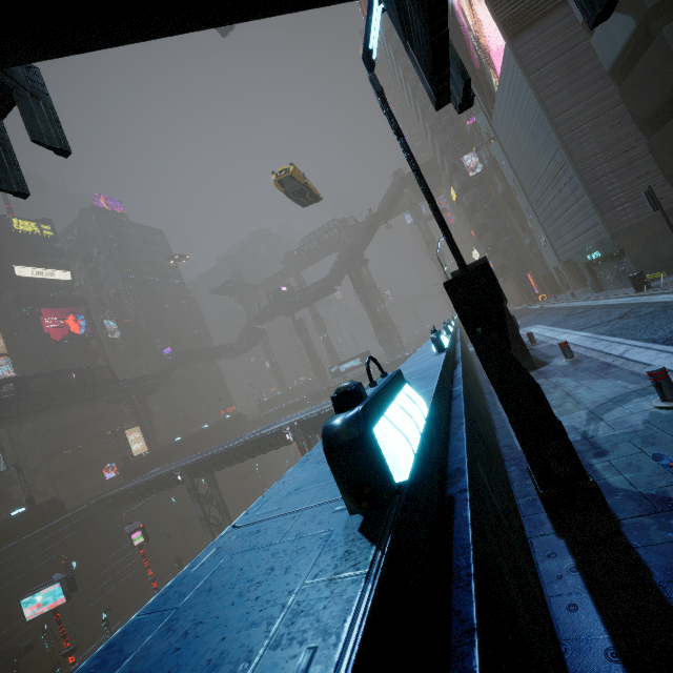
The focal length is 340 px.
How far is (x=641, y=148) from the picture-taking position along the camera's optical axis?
1681 centimetres

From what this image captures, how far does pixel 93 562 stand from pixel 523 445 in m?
46.3

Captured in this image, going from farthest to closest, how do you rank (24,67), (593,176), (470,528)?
(593,176)
(24,67)
(470,528)

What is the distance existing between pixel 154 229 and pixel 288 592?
306 feet

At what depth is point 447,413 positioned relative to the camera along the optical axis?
11.5 ft

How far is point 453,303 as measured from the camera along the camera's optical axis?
4.14 m

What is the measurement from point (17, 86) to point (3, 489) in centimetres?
5202

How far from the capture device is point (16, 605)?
2873cm

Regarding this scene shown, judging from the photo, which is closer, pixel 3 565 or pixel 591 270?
pixel 591 270

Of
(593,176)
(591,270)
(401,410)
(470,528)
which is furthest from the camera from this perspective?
(591,270)

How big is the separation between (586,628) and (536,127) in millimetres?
24637

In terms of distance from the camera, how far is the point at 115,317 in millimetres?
64875

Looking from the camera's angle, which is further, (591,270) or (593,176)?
(591,270)

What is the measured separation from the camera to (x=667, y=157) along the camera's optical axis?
52.1 feet

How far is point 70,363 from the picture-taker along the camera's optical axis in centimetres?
4938

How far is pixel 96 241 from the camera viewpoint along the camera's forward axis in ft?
214

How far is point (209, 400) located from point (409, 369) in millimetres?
73485

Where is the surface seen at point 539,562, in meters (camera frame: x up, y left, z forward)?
(-2.28, -2.05, 3.40)

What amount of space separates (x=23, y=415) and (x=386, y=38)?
65.7 m

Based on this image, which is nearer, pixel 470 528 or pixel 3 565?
pixel 470 528

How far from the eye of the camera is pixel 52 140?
207 inches

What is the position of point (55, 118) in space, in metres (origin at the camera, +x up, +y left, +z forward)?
(3.52, 4.54, 5.43)

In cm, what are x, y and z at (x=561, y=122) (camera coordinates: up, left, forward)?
(1137, -1193, 1788)
